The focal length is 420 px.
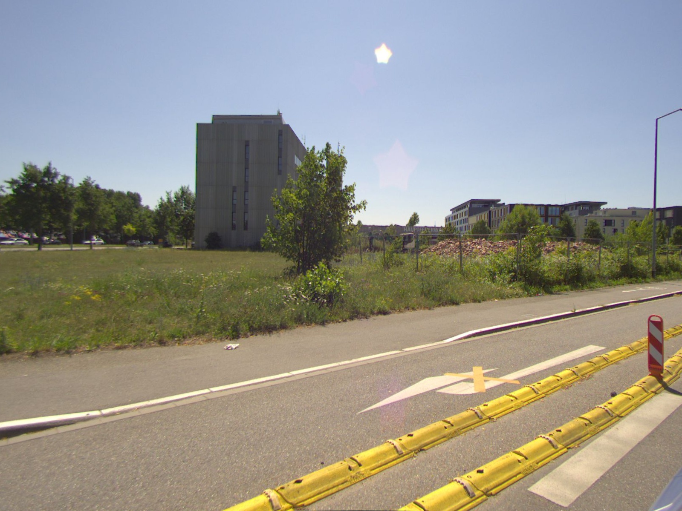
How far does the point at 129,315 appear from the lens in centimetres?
734

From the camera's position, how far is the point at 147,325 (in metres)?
6.94

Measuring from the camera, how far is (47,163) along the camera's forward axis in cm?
5299

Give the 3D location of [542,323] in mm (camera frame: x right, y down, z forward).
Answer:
(4259, 1382, 8748)

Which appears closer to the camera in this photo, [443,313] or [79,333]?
[79,333]

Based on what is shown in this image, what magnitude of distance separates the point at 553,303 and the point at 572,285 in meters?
5.05

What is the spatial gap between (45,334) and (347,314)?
4.88m

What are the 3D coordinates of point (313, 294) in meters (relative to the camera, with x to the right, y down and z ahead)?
(-0.53, 0.72, 8.32)

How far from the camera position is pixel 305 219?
54.0 feet

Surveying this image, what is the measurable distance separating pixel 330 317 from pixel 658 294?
43.0 ft

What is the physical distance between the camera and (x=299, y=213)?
15.8 meters

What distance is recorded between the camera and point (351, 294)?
9412 mm

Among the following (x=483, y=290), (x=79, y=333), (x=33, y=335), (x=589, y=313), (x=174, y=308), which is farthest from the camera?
(x=483, y=290)

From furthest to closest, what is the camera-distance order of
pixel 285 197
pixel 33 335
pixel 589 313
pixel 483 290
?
pixel 285 197, pixel 483 290, pixel 589 313, pixel 33 335

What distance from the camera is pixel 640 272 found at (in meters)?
21.0

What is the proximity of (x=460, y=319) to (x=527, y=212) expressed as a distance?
219 ft

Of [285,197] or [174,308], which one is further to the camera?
[285,197]

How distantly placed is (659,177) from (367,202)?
16.4 meters

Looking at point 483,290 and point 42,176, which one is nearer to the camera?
point 483,290

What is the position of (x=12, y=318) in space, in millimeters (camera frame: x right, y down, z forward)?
(-5185, 960, 6984)

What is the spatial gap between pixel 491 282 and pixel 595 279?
721 centimetres

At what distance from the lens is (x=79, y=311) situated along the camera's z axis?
731 centimetres

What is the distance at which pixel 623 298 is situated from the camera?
13.0 m
